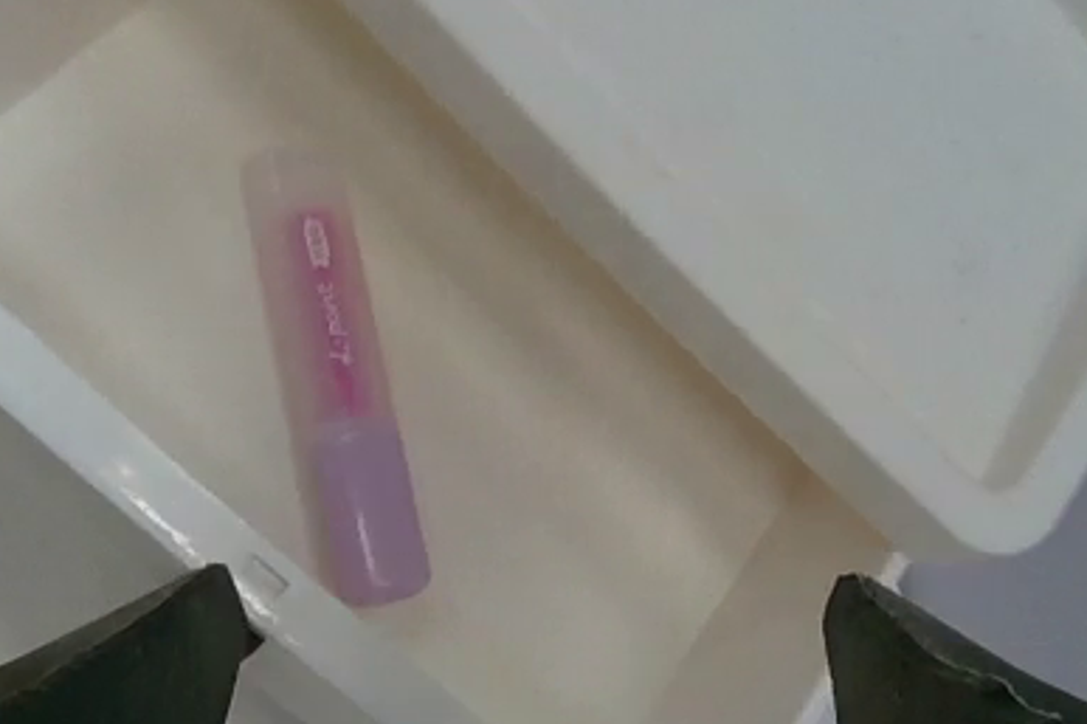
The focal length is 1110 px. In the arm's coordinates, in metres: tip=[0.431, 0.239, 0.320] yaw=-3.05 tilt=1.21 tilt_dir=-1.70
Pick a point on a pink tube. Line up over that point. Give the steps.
Pink tube: pixel (311, 277)
Going straight down, the gripper lands at: (353, 652)
Error right in the image ~ -0.001 m
Error up in the image ~ 0.098 m
Image right, in the arm's axes = (cos(yaw), sin(yaw)) = (cos(-3.05), sin(-3.05)) = (-0.996, -0.091)
Image up, in the arm's axes = (-sin(yaw), cos(yaw)) = (0.091, -0.996)
Move = error right * image right + error up * image up = -0.001 * (-0.996, -0.091) + 0.098 * (0.091, -0.996) = (0.010, -0.098) m
Target = tip + move = (0.431, 0.239) + (0.010, -0.098) = (0.441, 0.141) m
Length of the move = sqrt(0.010**2 + (-0.098)**2) = 0.099 m
Lined up before the move (within 0.02 m)? 0.099 >= 0.02, so no
